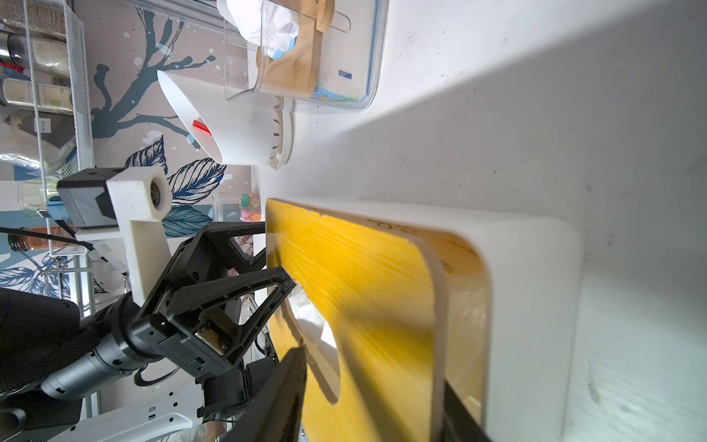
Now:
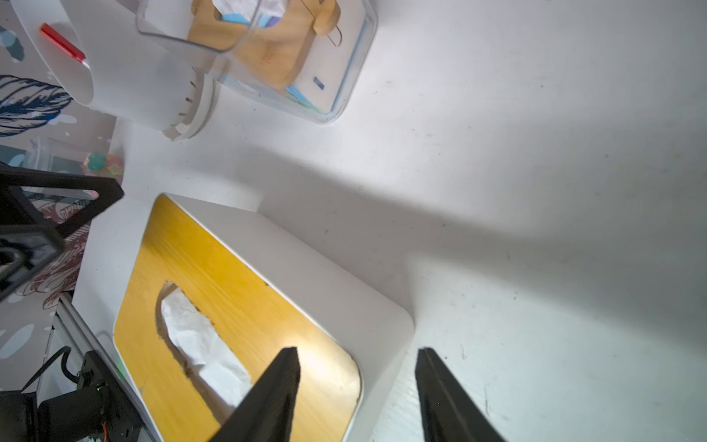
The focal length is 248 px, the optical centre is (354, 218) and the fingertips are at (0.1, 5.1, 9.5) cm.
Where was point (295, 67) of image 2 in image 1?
[313, 71]
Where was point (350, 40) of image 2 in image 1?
[365, 16]
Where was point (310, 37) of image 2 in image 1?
[318, 38]
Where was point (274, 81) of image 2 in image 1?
[303, 92]
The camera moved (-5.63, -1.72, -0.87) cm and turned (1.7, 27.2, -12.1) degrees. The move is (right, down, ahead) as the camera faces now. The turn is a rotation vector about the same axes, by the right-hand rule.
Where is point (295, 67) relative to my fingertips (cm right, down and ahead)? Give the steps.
In image 1: (313, 71)
Lens distortion: small
Corrected for the turn = (313, 71) rotated by (-1.7, -27.2, 12.1) degrees = (214, 35)
Shift in x = 214 − 295 = -81 px
Pixels from centre = 214 − 354 = -140 px
Depth = (focal length × move right − pixels from centre × move ahead) ÷ shift = (248 × (-5.63) − (-140) × (-0.87)) ÷ (-81) = (-1396.24 − 121.8) ÷ (-81) = -1518.04 ÷ (-81) = 18.7 cm
Right of the camera ≈ -4.5 cm
Down from the camera ≈ -10.5 cm
From the fingertips = (right, down, depth) − fingertips = (-4.5, -10.5, 18.7) − (0.1, 5.1, 9.5) = (-4.6, -15.6, 9.2) cm
Between the fingers? no
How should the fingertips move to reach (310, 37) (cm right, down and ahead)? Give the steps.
In image 1: (318, 38)
Lens distortion: small
Corrected for the turn = (318, 38) rotated by (-1.7, -27.2, 12.1) degrees = (230, 4)
Shift in x = 230 − 310 = -80 px
Pixels from centre = 230 − 354 = -124 px
Depth = (focal length × move right − pixels from centre × move ahead) ÷ shift = (248 × (-5.63) − (-124) × (-0.87)) ÷ (-80) = (-1396.24 − 107.88) ÷ (-80) = -1504.12 ÷ (-80) = 18.8 cm
Right of the camera ≈ -3.4 cm
Down from the camera ≈ -12.7 cm
From the fingertips = (right, down, depth) − fingertips = (-3.4, -12.7, 18.8) − (0.1, 5.1, 9.5) = (-3.5, -17.8, 9.3) cm
Between the fingers? no
